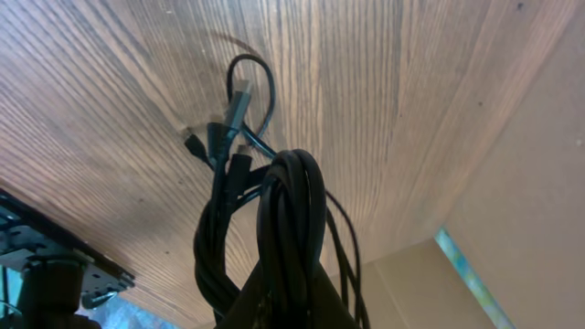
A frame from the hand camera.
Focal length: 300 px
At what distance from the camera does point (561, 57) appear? The camera is 44.0 centimeters from point (561, 57).
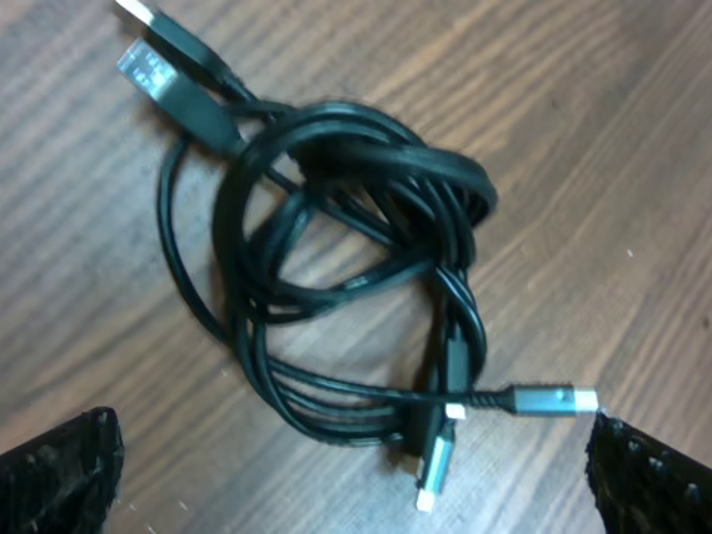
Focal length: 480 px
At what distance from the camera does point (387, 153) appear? The camera is 11.9 centimeters from point (387, 153).
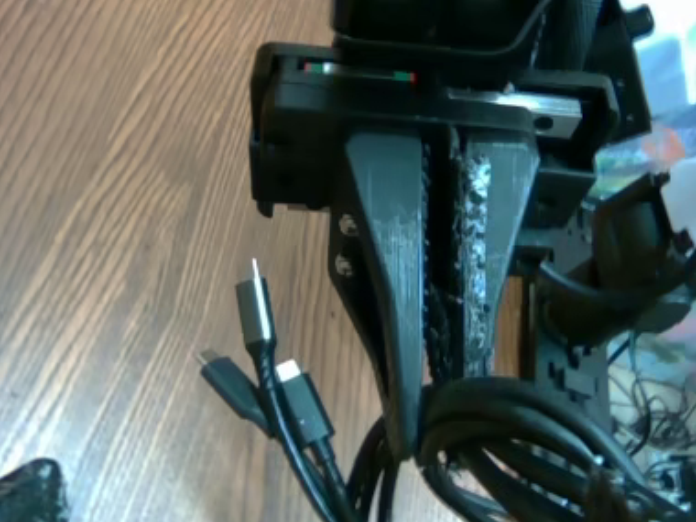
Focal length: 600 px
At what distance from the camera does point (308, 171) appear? The camera is 17.1 centimeters from point (308, 171).
